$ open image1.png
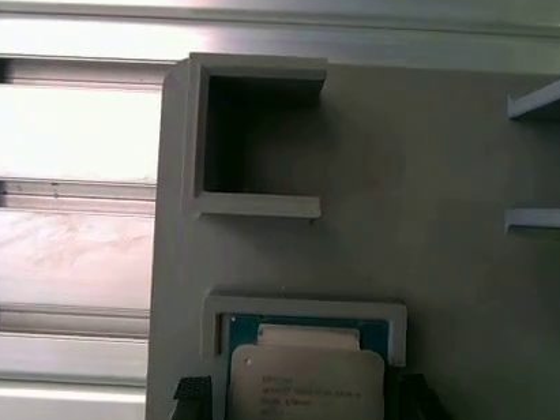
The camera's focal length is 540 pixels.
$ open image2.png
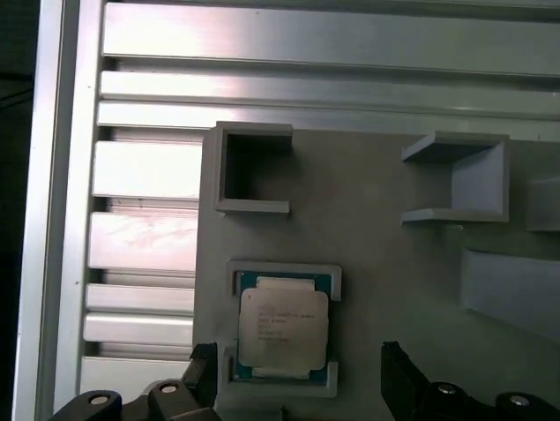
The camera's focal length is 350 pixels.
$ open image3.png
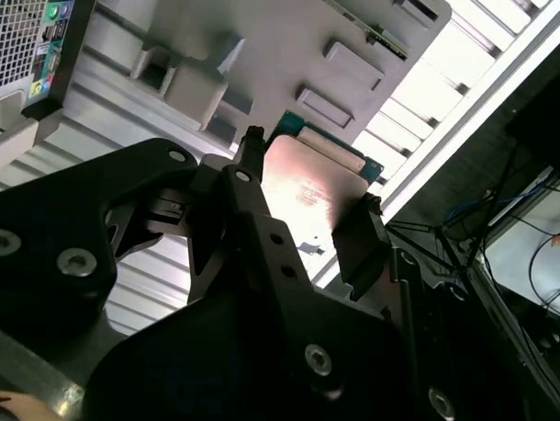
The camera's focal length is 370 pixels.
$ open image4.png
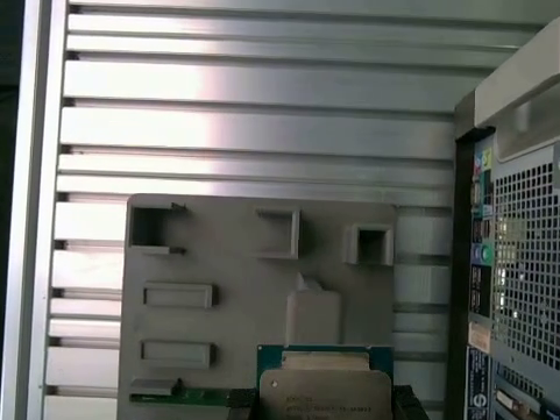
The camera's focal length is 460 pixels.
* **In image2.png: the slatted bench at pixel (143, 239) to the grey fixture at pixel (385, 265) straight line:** 13.3 cm
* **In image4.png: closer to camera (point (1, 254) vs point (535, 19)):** point (535, 19)
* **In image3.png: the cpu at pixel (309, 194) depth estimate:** 14.8 cm
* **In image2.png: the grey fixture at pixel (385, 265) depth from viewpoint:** 18.5 cm
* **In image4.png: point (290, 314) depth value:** 23.2 cm
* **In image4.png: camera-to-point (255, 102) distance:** 39.0 cm
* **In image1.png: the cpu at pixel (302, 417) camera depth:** 15.1 cm
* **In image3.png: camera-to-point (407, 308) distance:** 8.9 cm
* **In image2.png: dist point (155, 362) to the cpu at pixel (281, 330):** 7.7 cm
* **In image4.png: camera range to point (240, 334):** 36.9 cm
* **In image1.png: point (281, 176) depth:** 16.6 cm
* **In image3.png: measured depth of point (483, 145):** 127.9 cm
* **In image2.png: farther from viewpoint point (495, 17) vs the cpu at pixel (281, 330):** point (495, 17)
